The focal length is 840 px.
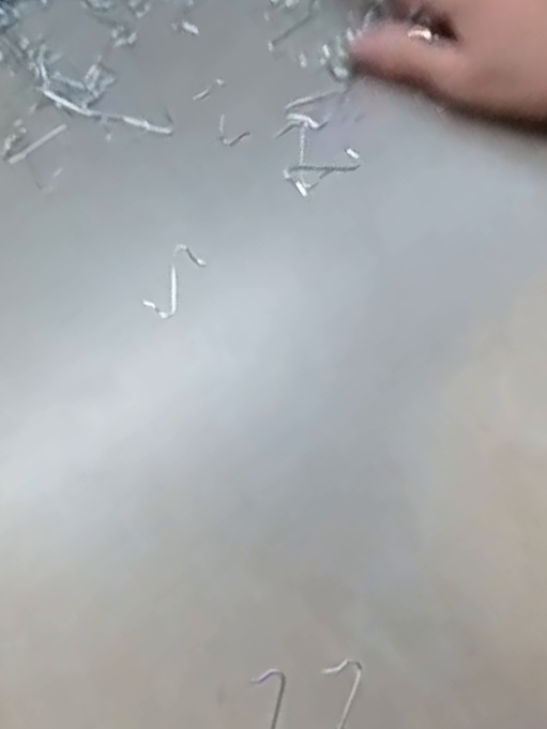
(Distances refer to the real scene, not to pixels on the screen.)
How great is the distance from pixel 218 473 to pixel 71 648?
96 mm

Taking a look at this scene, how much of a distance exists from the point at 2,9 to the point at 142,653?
328mm

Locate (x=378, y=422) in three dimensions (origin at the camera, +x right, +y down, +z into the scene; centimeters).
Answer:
(4.6, 2.6, 37.5)

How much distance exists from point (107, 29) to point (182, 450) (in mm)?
223

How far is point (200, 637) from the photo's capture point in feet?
1.118

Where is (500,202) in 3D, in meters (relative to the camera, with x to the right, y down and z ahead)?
(0.102, -0.073, 0.391)

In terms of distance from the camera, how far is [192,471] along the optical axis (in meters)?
0.362

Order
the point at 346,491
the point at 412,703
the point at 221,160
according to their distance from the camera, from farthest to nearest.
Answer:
1. the point at 221,160
2. the point at 346,491
3. the point at 412,703

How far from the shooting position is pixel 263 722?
32.9cm

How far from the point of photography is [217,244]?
15.70 inches

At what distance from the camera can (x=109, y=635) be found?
34.2 cm

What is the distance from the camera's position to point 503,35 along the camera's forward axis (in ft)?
1.281

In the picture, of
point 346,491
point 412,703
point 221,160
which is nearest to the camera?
point 412,703

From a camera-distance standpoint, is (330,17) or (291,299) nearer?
(291,299)

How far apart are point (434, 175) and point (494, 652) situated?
8.40 inches

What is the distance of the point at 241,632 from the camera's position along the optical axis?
0.341 m

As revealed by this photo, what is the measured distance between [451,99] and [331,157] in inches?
2.38

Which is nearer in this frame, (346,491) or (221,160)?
(346,491)

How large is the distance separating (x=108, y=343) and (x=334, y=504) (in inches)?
4.97

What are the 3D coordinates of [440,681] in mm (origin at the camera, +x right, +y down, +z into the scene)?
(68, 129, 336)

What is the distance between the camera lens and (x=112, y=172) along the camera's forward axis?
411mm

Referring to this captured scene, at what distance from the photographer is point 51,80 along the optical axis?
1.384 feet

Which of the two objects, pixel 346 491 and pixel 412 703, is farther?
pixel 346 491
